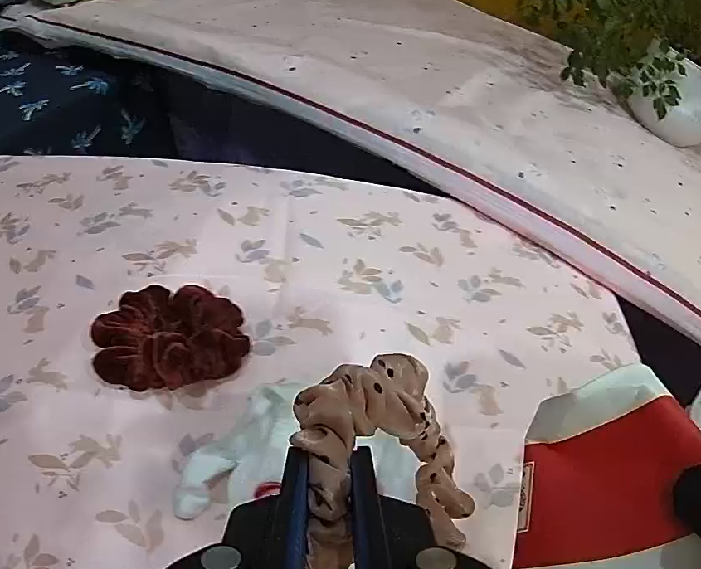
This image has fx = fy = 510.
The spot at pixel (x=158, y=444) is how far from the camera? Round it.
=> The spot at pixel (x=158, y=444) sits about 0.24m away.
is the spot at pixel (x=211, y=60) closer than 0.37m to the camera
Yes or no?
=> no
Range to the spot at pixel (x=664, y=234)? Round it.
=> Looks like 0.43m.
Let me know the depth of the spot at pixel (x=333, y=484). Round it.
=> 0.11m or so.
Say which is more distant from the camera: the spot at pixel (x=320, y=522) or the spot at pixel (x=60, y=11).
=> The farther one is the spot at pixel (x=60, y=11).
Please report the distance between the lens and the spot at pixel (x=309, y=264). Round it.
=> Around 0.35m.
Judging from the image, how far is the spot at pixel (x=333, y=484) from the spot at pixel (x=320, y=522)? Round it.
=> About 0.01m.
